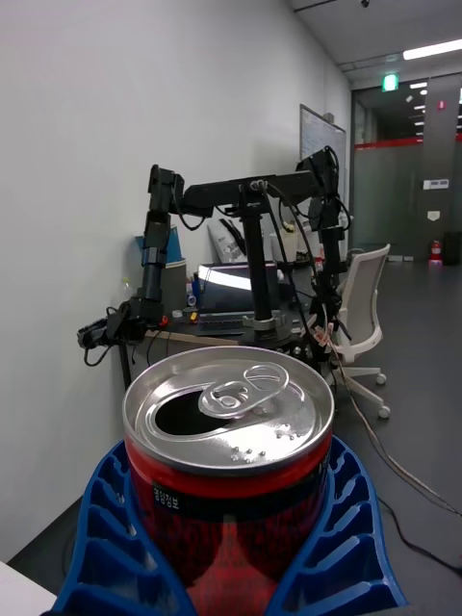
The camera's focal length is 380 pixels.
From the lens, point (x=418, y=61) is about 486.5 cm away.
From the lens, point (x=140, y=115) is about 172.8 cm away.
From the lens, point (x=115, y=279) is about 167.9 cm away.
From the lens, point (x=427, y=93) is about 533.1 cm away.
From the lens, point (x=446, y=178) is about 549.6 cm away.
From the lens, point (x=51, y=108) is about 133.0 cm away.
